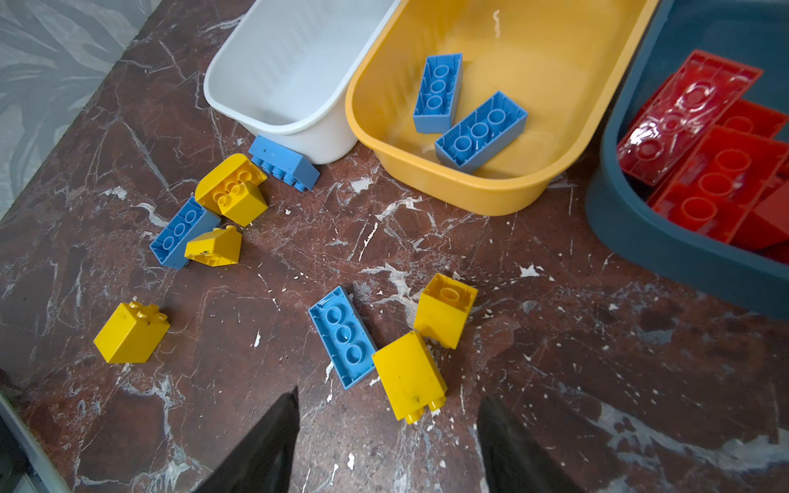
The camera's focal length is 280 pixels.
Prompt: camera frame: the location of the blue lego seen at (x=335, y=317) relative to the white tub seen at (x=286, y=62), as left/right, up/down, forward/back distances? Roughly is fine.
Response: 0.08 metres right, 0.26 metres down, 0.11 metres back.

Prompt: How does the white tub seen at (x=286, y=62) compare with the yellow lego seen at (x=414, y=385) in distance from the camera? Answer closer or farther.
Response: Farther.

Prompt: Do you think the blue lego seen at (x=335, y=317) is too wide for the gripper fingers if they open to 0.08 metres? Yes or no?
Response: No.

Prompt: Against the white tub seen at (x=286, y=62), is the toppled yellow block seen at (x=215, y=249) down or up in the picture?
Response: Down.

